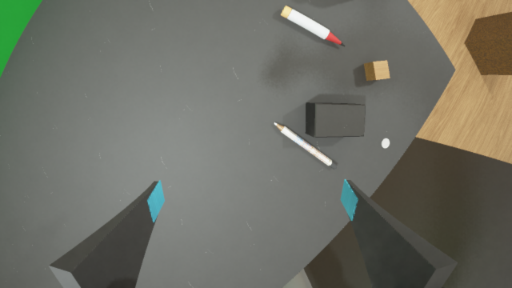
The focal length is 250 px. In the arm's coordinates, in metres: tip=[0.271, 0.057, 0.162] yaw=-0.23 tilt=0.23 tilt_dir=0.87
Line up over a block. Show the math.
Block: pixel (334, 119)
Going straight down, the gripper lands at: (235, 132)
Gap right in the picture ~ 0.140 m
Gap up in the picture ~ 0.024 m
Picture right, in the arm's axes = (cos(yaw), sin(yaw)) = (cos(-0.23), sin(-0.23)) = (0.974, -0.228)
Picture up, in the arm's axes = (-sin(yaw), cos(yaw)) = (0.228, 0.974)
Move = gap right * picture right + gap up * picture up = 0.140 * (0.974, -0.228) + 0.024 * (0.228, 0.974) = (0.142, -0.009) m
New position = tip + move = (0.271, 0.057) + (0.142, -0.009) = (0.413, 0.048) m
Distance to move = sqrt(0.142**2 + (-0.009)**2) = 0.142 m
Lined up before the move (within 0.02 m)? 0.142 >= 0.02, so no
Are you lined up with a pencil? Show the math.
Pencil: pixel (306, 146)
Going straight down, the gripper lands at: (235, 132)
Gap right in the picture ~ 0.111 m
Gap up in the picture ~ -0.022 m
Picture right, in the arm's axes = (cos(yaw), sin(yaw)) = (cos(-0.23), sin(-0.23)) = (0.974, -0.228)
Picture up, in the arm's axes = (-sin(yaw), cos(yaw)) = (0.228, 0.974)
Move = gap right * picture right + gap up * picture up = 0.111 * (0.974, -0.228) + (-0.022) * (0.228, 0.974) = (0.103, -0.047) m
New position = tip + move = (0.271, 0.057) + (0.103, -0.047) = (0.374, 0.010) m
Distance to move = sqrt(0.103**2 + (-0.047)**2) = 0.113 m
Lined up (within 0.02 m)? 0.113 >= 0.02, so no
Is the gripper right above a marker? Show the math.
Marker: pixel (310, 25)
Going straight down, the gripper lands at: (235, 132)
Gap right in the picture ~ 0.112 m
Gap up in the picture ~ 0.166 m
Picture right, in the arm's axes = (cos(yaw), sin(yaw)) = (cos(-0.23), sin(-0.23)) = (0.974, -0.228)
Picture up, in the arm's axes = (-sin(yaw), cos(yaw)) = (0.228, 0.974)
Move = gap right * picture right + gap up * picture up = 0.112 * (0.974, -0.228) + 0.166 * (0.228, 0.974) = (0.147, 0.136) m
New position = tip + move = (0.271, 0.057) + (0.147, 0.136) = (0.418, 0.193) m
Distance to move = sqrt(0.147**2 + 0.136**2) = 0.200 m
Lined up (within 0.02 m)? 0.200 >= 0.02, so no
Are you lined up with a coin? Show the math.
Coin: pixel (385, 143)
Going straight down, the gripper lands at: (235, 132)
Gap right in the picture ~ 0.266 m
Gap up in the picture ~ -0.022 m
Picture right, in the arm's axes = (cos(yaw), sin(yaw)) = (cos(-0.23), sin(-0.23)) = (0.974, -0.228)
Picture up, in the arm's axes = (-sin(yaw), cos(yaw)) = (0.228, 0.974)
Move = gap right * picture right + gap up * picture up = 0.266 * (0.974, -0.228) + (-0.022) * (0.228, 0.974) = (0.254, -0.082) m
New position = tip + move = (0.271, 0.057) + (0.254, -0.082) = (0.525, -0.025) m
Distance to move = sqrt(0.254**2 + (-0.082)**2) = 0.267 m
Lined up (within 0.02 m)? 0.267 >= 0.02, so no
